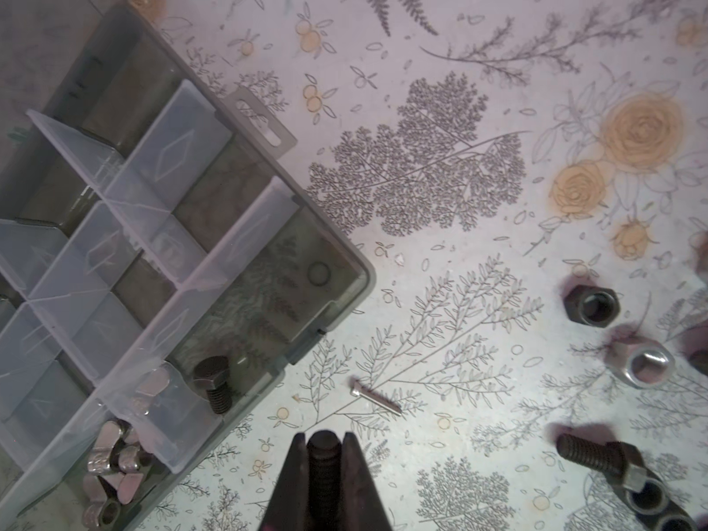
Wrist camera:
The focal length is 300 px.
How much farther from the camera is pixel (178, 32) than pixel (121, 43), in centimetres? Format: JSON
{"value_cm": 3.0}
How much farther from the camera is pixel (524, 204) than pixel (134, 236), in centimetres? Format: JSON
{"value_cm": 3.9}
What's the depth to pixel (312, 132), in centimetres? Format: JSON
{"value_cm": 19.1}
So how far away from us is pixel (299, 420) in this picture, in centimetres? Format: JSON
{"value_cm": 19.8}
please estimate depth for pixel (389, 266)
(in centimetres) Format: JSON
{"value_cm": 19.0}
